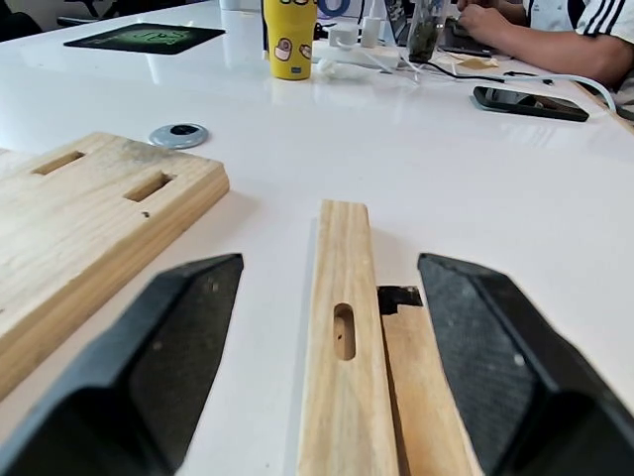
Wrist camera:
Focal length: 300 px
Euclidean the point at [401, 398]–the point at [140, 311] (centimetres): 11
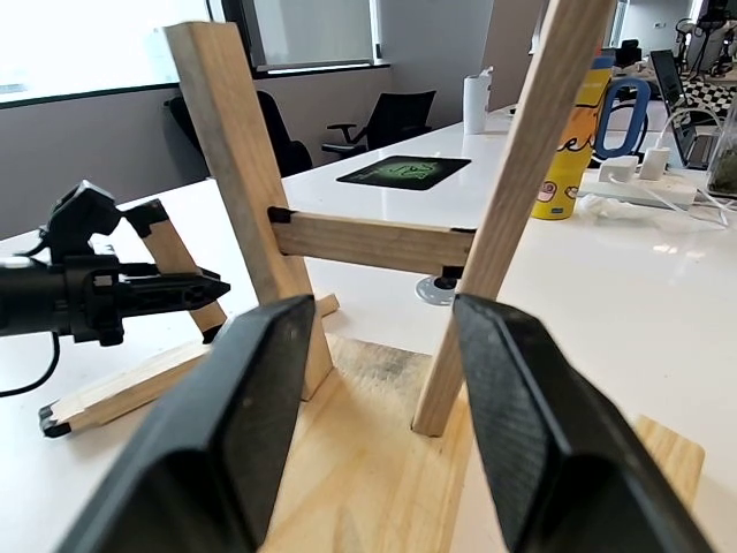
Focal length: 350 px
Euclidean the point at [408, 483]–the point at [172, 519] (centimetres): 15
